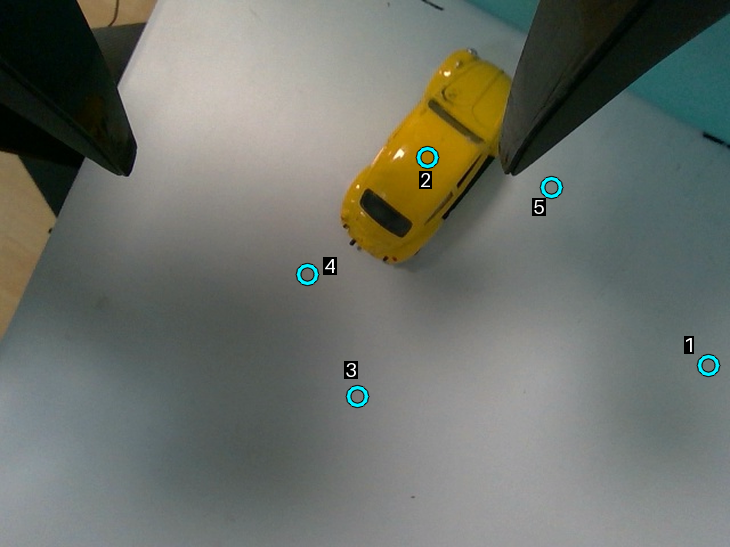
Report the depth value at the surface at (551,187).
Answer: I'd estimate 22.0 cm.
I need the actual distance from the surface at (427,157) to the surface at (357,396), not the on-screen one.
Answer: The distance is about 12.4 cm.
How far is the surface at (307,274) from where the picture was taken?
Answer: Approximately 23.0 cm.
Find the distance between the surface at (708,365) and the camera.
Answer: Around 21.6 cm.
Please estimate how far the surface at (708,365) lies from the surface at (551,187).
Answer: Estimated: 11.4 cm.
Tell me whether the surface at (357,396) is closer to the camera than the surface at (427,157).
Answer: No.
